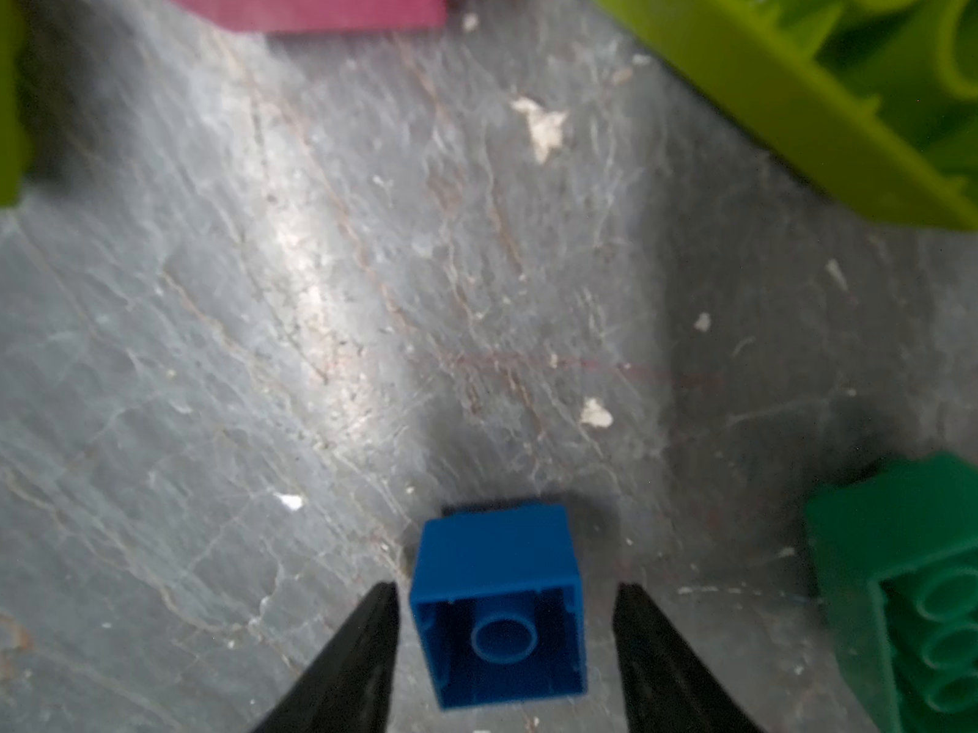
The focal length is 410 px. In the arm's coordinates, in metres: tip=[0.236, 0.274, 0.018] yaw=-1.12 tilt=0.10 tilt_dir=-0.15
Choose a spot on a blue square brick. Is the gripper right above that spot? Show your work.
Blue square brick: at (479, 634)
Going straight down, the gripper lands at: (515, 602)
Error right in the picture ≈ -0.007 m
Error up in the picture ≈ 0.003 m
Picture right, in the arm's axes = (cos(yaw), sin(yaw)) = (cos(-1.12), sin(-1.12)) = (0.436, -0.900)
Picture up, in the arm's axes = (-sin(yaw), cos(yaw)) = (0.900, 0.436)
Move = error right * picture right + error up * picture up = -0.007 * (0.436, -0.900) + 0.003 * (0.900, 0.436) = (0.000, 0.008) m
Target = tip + move = (0.236, 0.274) + (0.000, 0.008) = (0.236, 0.282) m
Length of the move = sqrt(0.000^2 + 0.008^2) = 0.008 m
Lined up (within 0.02 m)? 0.008 < 0.02, so yes
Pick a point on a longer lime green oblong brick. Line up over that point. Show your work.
Longer lime green oblong brick: at (931, 545)
Going straight down, the gripper lands at: (515, 602)
Error right in the picture ≈ 0.075 m
Error up in the picture ≈ 0.027 m
Picture right, in the arm's axes = (cos(yaw), sin(yaw)) = (cos(-1.12), sin(-1.12)) = (0.436, -0.900)
Picture up, in the arm's axes = (-sin(yaw), cos(yaw)) = (0.900, 0.436)
Move = error right * picture right + error up * picture up = 0.075 * (0.436, -0.900) + 0.027 * (0.900, 0.436) = (0.057, -0.056) m
Target = tip + move = (0.236, 0.274) + (0.057, -0.056) = (0.293, 0.218) m
Length of the move = sqrt(0.057^2 + (-0.056)^2) = 0.080 m
Already lined up (within 0.02 m)? 0.080 >= 0.02, so no
